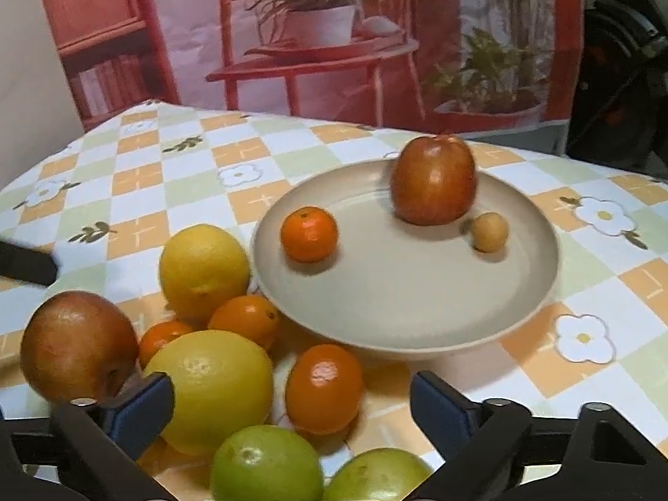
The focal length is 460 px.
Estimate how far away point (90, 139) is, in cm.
57.3
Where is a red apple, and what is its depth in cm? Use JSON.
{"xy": [431, 188], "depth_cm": 28.6}
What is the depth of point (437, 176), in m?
0.28
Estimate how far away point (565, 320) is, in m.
0.24
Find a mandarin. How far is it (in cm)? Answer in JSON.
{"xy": [309, 234], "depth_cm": 28.6}
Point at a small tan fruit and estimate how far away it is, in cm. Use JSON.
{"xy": [489, 231], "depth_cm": 27.4}
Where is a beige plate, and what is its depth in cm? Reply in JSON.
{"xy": [405, 307], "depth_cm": 26.2}
